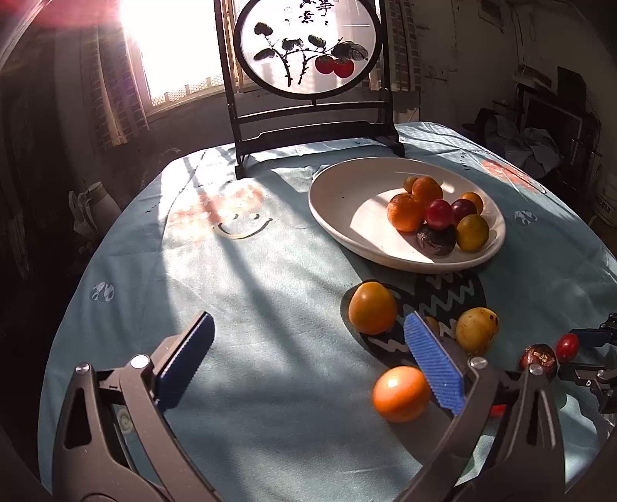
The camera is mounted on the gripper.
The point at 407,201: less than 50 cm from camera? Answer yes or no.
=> Yes.
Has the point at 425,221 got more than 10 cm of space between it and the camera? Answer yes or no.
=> Yes.
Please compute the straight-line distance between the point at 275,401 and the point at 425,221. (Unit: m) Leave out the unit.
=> 0.23
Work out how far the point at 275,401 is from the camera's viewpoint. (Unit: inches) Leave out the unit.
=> 6
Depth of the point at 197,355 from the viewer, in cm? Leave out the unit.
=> 8
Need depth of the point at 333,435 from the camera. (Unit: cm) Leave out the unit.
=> 12
